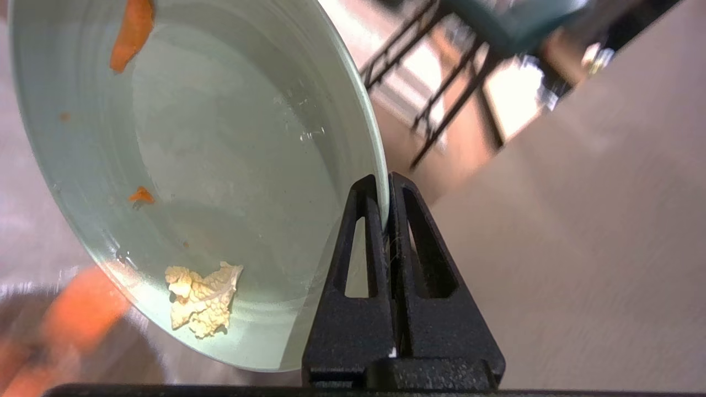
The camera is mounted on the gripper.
the carrot stick @ column 132, row 33 depth: 16 centimeters.
the point at column 632, row 183 depth: 42 centimeters.
the point at column 124, row 214 depth: 20 centimeters.
the point at column 481, row 235 depth: 62 centimeters.
the point at column 63, row 133 depth: 19 centimeters.
the point at column 81, row 213 depth: 20 centimeters.
the point at column 248, row 309 z distance from camera: 20 centimeters.
viewer distance to the point at column 513, row 292: 47 centimeters.
